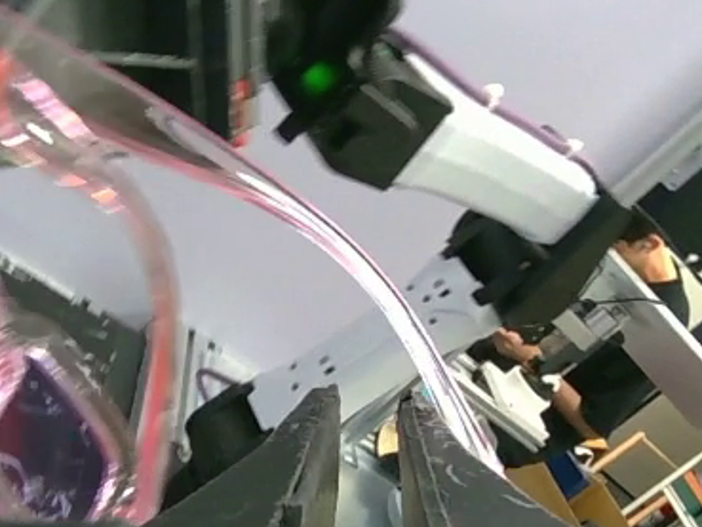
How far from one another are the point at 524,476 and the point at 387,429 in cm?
191.6

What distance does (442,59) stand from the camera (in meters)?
0.769

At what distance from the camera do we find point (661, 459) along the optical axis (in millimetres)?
3688

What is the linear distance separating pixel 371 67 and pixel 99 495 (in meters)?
0.226

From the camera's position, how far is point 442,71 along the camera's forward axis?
15.68 inches

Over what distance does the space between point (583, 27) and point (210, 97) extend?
0.649 meters

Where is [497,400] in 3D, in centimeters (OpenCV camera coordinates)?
(30.2, 28.2, 150.4)

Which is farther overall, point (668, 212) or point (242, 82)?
point (668, 212)

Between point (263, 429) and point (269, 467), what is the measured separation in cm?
47.4

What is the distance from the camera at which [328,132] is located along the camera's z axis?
331 millimetres

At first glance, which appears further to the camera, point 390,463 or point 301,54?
point 390,463

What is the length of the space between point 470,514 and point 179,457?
65.9 cm

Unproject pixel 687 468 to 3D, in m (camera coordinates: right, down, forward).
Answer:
(1.781, 1.085, 3.787)

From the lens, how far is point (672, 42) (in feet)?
2.602

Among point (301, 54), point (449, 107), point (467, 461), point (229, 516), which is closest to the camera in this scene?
point (229, 516)

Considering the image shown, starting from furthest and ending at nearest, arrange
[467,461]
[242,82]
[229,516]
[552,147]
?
[552,147] → [242,82] → [467,461] → [229,516]

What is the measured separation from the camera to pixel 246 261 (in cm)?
88.0

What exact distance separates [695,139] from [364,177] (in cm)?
61.5

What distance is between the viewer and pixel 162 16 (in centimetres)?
21.4

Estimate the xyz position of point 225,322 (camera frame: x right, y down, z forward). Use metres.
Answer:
(-0.154, 0.073, 0.917)

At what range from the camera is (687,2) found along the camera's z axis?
77.4cm

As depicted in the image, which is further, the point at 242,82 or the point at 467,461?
the point at 242,82

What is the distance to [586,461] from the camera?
2.900 meters
